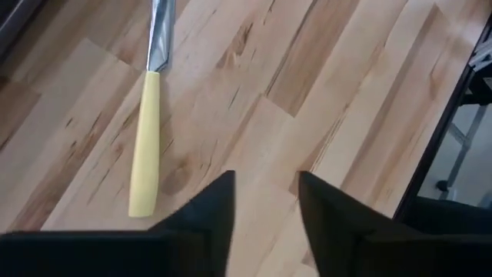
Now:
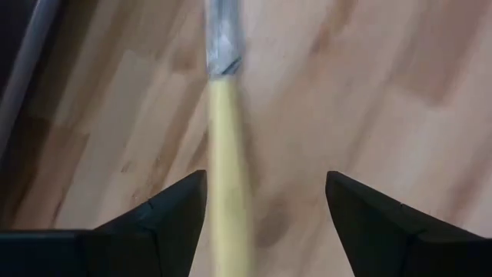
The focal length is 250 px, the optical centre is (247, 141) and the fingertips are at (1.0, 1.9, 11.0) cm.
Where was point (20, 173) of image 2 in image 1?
out of view
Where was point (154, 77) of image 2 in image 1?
[103, 62]
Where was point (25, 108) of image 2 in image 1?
out of view
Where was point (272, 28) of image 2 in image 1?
[191, 47]
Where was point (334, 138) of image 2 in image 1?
[226, 124]
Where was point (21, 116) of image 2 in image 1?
out of view
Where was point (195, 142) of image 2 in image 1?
[127, 113]
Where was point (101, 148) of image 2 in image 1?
[50, 105]
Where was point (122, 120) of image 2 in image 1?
[72, 88]
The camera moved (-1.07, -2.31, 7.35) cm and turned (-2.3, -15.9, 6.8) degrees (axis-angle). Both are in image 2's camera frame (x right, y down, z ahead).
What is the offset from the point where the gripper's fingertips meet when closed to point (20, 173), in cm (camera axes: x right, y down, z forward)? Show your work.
Same point in image 1: out of view, so can't triangulate
Estimated depth ~ 12.2 cm
Right of the camera ~ -11.3 cm
Down from the camera ~ 1.6 cm
From the fingertips = (right, down, depth) - fingertips = (-11.3, 1.6, 12.2) - (1.0, 1.9, 11.0) = (-12.3, -0.3, 1.2) cm
Between the fingers? no
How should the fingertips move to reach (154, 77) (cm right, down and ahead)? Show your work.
Same point in image 1: (103, 62)
Lens distortion: small, but the point shifts too little to triangulate reliably
Estimated depth ~ 13.3 cm
Right of the camera = (x - centre x) * depth / focal length = (154 - 247) * 13.3 / 250 = -4.9 cm
Down from the camera = (y - centre y) * depth / focal length = (77 - 141) * 13.3 / 250 = -3.4 cm
From the fingertips = (right, down, depth) - fingertips = (-4.9, -3.4, 13.3) - (1.0, 1.9, 11.0) = (-5.9, -5.3, 2.3) cm
Between the fingers? no
